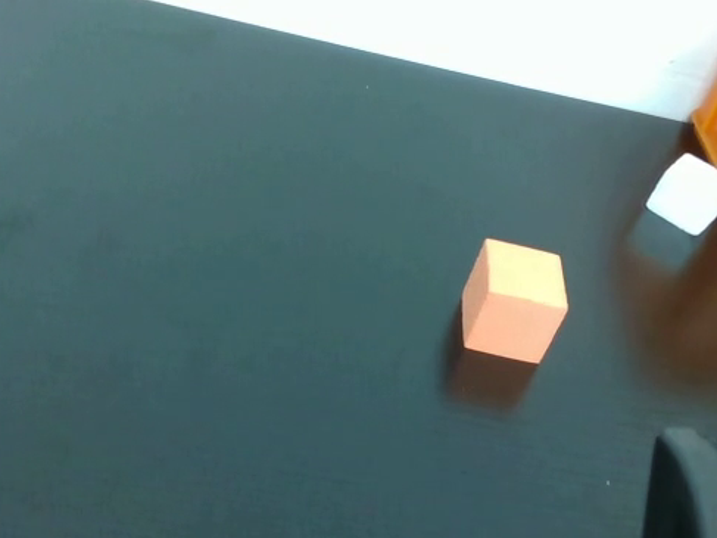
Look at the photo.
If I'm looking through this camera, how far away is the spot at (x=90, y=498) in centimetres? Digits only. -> 31.3
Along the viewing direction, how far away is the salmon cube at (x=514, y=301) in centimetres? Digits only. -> 39.6
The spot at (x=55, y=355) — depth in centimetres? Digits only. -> 35.8
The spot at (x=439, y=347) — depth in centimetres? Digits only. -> 41.3
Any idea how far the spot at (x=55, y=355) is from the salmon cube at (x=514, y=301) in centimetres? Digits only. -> 19.5
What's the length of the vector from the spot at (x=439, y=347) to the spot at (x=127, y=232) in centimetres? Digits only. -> 15.7
